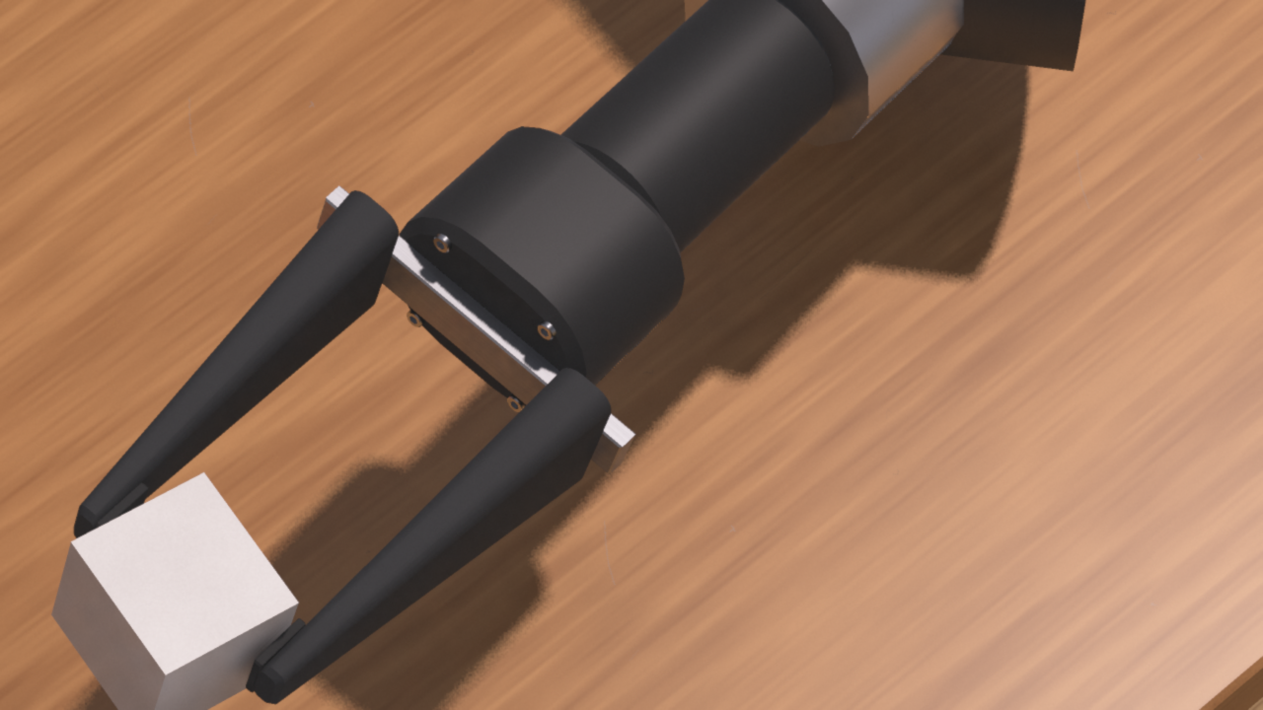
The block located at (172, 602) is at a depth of 115 cm.
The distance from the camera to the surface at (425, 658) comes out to 132 cm.
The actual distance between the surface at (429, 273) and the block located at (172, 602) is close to 12 cm.
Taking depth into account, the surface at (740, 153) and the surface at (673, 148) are 2 cm apart.
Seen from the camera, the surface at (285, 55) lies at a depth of 140 cm.
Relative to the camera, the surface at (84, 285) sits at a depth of 137 cm.
